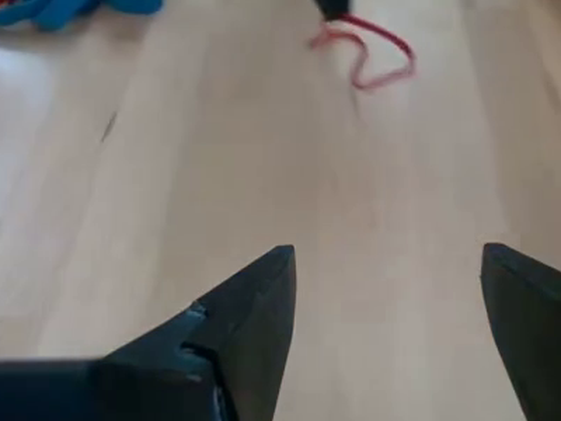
Input: Less than 40 centimeters from the camera: is that where pixel (501, 100) is? (yes/no)
Output: yes
Input: please estimate depth for pixel (223, 21)
Round it.
Output: 35 centimeters
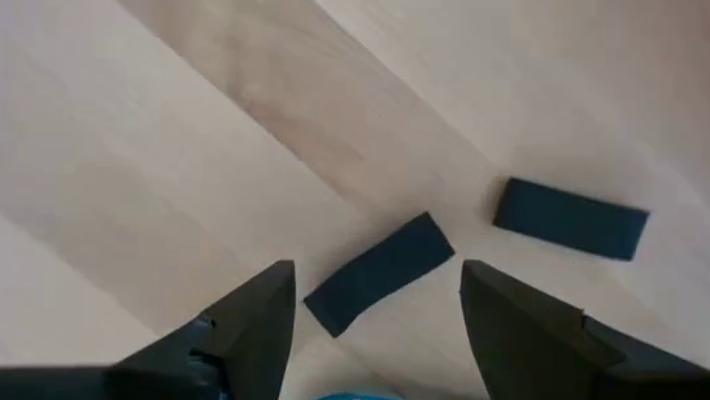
Input: Less than 8.7 centimeters from the camera: is that where pixel (85, 250) is? (yes/no)
Output: no
Input: please estimate depth for pixel (121, 75)
Round it.
Output: 16 centimeters
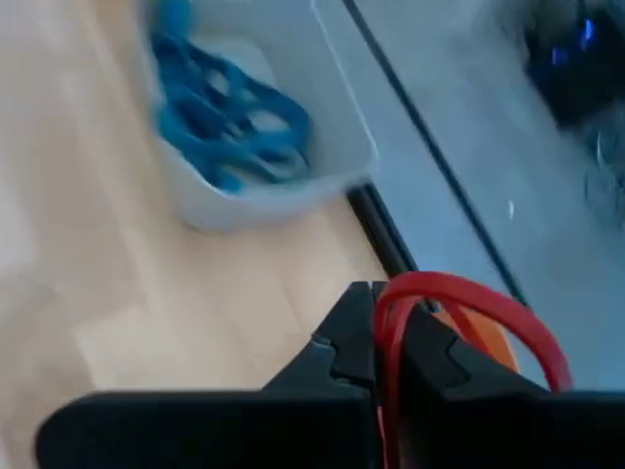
Input: Less than 380 centimeters from the camera: is that where pixel (560, 203) is? (yes/no)
Output: yes
Input: please estimate depth for pixel (461, 244)
Round it.
Output: 168 centimeters
